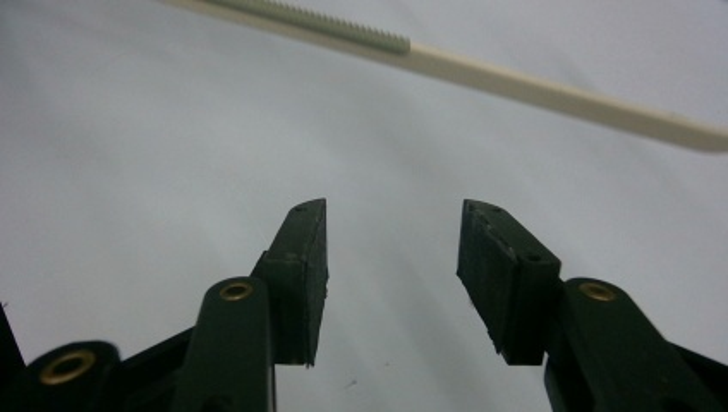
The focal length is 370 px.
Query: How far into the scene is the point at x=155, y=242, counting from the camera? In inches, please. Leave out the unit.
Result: 8
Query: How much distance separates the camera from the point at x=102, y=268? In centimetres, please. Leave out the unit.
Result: 18
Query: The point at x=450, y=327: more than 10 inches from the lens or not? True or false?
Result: false
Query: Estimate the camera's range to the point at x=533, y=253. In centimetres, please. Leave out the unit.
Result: 8
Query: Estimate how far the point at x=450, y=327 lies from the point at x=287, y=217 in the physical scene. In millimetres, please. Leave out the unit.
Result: 126
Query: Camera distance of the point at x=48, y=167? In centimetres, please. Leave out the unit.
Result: 20
